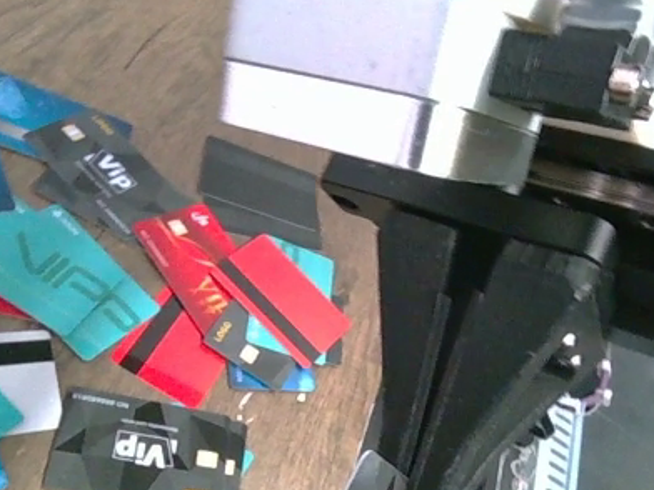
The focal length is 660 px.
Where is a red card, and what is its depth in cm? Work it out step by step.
Pixel: (259, 277)
Edge pixels: (236, 252), (329, 348)
Apparent size = √((329 − 236)² + (348 − 252)²) = 134 px
Physical size ≈ 8.6 cm
Distance = focal length × physical size ÷ apparent size = 660 × 8.6 ÷ 134 = 42.4 cm
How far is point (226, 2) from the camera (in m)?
0.539
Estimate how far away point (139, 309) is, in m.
0.371
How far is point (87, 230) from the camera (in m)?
0.378
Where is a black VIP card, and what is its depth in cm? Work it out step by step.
Pixel: (134, 449)
Edge pixels: (55, 436), (242, 466)
Apparent size = √((242 − 55)² + (466 − 436)²) = 189 px
Physical size ≈ 9.4 cm
Distance = focal length × physical size ÷ apparent size = 660 × 9.4 ÷ 189 = 32.8 cm
